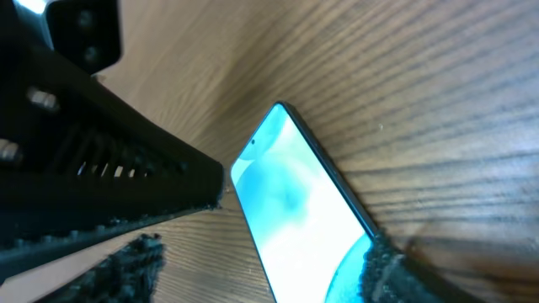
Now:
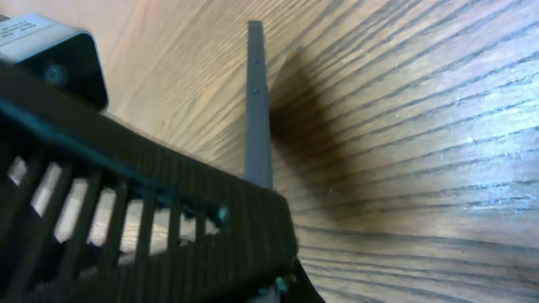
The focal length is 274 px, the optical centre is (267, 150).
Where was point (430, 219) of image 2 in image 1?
[506, 134]
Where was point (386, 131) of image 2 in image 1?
[447, 53]
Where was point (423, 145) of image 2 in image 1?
[494, 57]
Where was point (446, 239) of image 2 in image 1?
[529, 152]
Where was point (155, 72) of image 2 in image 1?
[173, 51]
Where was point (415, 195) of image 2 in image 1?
[485, 112]
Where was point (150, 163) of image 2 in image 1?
on the gripper
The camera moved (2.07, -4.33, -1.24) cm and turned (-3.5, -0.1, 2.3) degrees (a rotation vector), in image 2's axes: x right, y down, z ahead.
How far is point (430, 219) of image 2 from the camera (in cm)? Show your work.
In image 1: (506, 134)
Lens distortion: small
With the camera's turn undone = (506, 134) rotated by (3.5, 0.1, -2.3) degrees = (507, 107)
Disparity in y = 107 − 219 = -112 px
Pixels from centre = 107 − 150 = -43 px
Depth = (focal length × move down − pixels from centre × move ahead) ÷ disparity = (274 × (-4.33) − (-43) × (-1.24)) ÷ (-112) = (-1186.42 − 53.32) ÷ (-112) = -1239.74 ÷ (-112) = 11.1 cm
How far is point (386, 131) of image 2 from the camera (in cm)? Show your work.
In image 1: (447, 53)
Lens distortion: small
With the camera's turn undone = (447, 53) rotated by (3.5, 0.1, -2.3) degrees = (448, 26)
Disparity in y = 26 − 131 = -105 px
Pixels from centre = 26 − 150 = -124 px
Depth = (focal length × move down − pixels from centre × move ahead) ÷ disparity = (274 × (-4.33) − (-124) × (-1.24)) ÷ (-105) = (-1186.42 − 153.76) ÷ (-105) = -1340.18 ÷ (-105) = 12.8 cm
